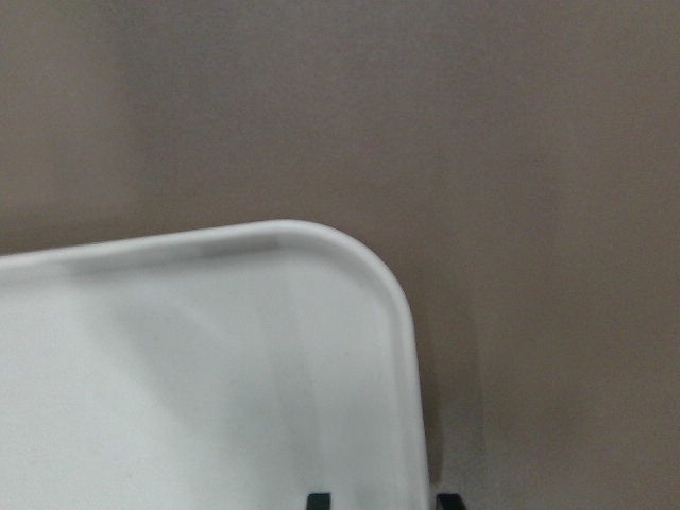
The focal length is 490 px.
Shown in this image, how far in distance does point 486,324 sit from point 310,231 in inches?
2.35

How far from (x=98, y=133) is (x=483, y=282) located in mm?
117

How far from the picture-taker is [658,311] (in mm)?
147

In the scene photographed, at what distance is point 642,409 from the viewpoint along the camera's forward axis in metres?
0.154

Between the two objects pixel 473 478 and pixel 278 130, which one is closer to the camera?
pixel 278 130

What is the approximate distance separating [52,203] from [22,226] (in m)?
0.012

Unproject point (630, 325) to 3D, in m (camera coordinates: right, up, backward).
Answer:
(0.087, -0.022, -0.148)

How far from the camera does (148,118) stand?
0.134 meters

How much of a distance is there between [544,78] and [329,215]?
0.226 ft

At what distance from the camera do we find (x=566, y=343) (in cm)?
14.9

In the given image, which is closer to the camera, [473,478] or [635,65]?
[635,65]

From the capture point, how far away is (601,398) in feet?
0.502

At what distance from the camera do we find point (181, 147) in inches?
5.36

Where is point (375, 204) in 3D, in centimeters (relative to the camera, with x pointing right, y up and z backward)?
(1.0, 1.4, -13.9)

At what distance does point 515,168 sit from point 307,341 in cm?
7.7

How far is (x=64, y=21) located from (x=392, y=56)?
3.43 inches

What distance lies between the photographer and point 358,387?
5.78 inches

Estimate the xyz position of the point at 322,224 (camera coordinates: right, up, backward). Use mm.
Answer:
(-5, 8, -141)

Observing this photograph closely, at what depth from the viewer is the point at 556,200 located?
139 millimetres

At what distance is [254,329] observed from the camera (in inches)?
5.62

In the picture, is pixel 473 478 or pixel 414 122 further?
pixel 473 478
